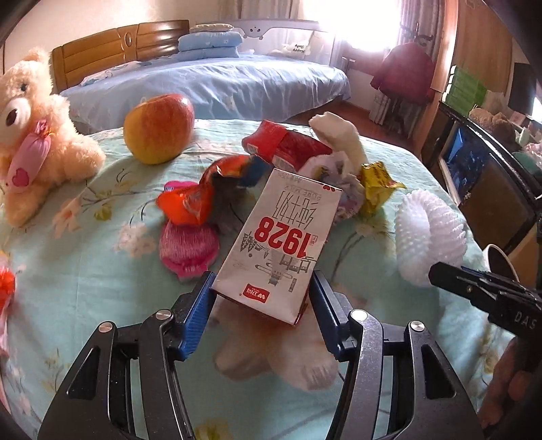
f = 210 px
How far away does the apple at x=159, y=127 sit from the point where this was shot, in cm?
18.6
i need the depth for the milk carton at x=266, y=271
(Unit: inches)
4.2
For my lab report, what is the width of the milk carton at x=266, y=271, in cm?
4.4
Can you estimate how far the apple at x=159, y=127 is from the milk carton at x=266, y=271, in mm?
186
